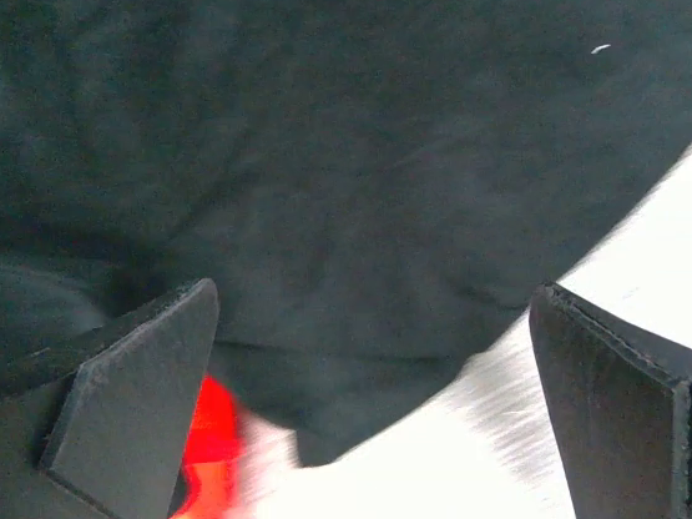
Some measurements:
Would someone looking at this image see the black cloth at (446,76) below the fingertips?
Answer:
No.
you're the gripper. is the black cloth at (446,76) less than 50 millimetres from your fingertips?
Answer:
No.
